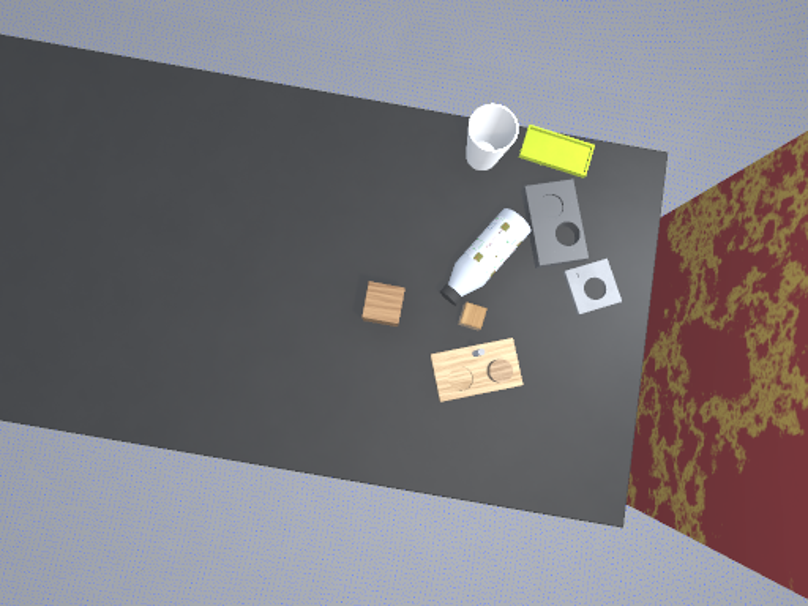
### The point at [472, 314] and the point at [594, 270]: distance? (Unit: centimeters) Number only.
19.1

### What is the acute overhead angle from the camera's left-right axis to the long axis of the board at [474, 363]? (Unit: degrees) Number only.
11

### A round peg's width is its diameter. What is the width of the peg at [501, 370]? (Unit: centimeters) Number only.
3.2

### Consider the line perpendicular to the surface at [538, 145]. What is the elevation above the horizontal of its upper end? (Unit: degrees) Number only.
90

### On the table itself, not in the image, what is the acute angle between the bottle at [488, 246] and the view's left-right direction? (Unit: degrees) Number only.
48

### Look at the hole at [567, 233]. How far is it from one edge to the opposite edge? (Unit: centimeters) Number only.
3.6

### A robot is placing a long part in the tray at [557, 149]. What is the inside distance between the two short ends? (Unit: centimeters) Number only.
9.5

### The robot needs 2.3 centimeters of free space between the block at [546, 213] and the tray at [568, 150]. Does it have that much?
No

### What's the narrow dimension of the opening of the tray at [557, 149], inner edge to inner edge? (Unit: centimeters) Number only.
4.3

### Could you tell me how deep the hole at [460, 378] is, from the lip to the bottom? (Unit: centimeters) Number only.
0.7

